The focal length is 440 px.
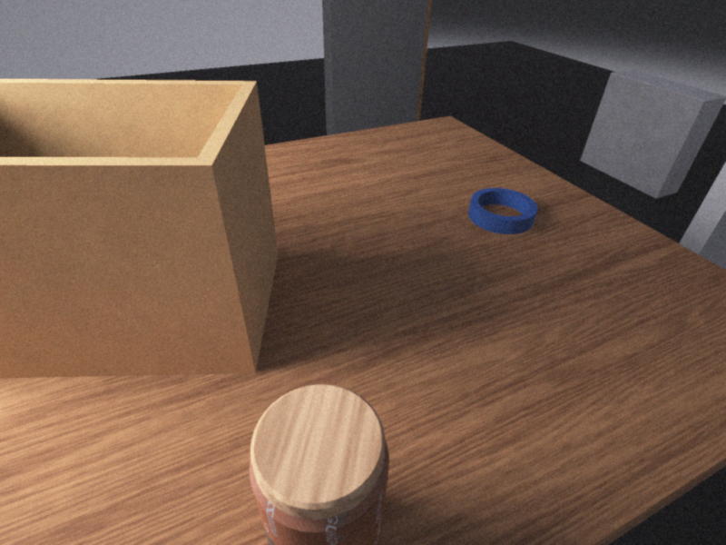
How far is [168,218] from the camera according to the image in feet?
1.045

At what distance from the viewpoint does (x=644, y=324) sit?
0.495 m

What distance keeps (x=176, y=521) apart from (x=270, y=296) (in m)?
0.252

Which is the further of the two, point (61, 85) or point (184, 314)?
point (61, 85)

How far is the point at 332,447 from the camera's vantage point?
22.8 centimetres

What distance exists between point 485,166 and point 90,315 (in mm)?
677

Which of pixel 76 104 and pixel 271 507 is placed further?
pixel 76 104

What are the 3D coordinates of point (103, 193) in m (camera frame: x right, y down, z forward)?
(-0.181, -0.055, 0.304)

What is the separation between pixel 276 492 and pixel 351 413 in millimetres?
56

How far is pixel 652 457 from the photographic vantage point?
0.371 metres

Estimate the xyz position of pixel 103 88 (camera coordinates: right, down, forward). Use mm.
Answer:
(-259, -184, 437)

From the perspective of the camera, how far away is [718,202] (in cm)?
100.5

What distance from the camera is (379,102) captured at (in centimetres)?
193.7

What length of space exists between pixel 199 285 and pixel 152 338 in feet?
0.272

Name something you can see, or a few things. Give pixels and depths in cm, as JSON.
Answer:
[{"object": "jar", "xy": [320, 469], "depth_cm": 21.9}]

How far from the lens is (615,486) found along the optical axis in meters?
0.351

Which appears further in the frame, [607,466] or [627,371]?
[627,371]

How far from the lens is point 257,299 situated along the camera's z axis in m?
0.444
